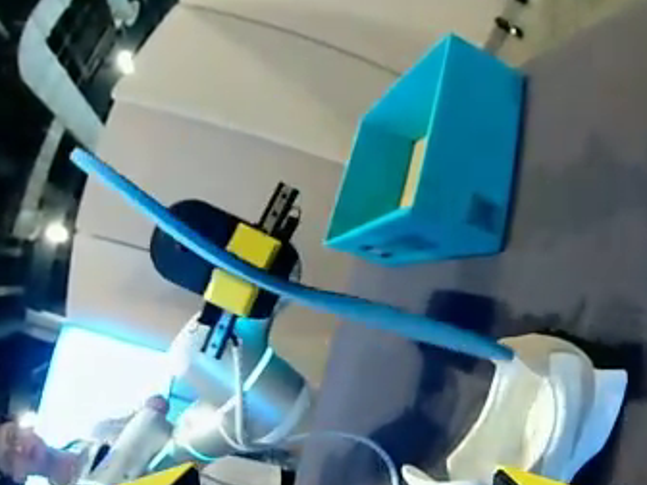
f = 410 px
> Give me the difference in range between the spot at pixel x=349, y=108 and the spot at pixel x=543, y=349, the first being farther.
183.4 centimetres
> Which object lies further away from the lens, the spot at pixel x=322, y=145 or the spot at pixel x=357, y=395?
the spot at pixel x=322, y=145
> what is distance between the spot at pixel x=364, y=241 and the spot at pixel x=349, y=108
160.3 centimetres
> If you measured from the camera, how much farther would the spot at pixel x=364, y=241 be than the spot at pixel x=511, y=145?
14.3 centimetres
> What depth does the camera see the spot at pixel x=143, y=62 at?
179.5 centimetres
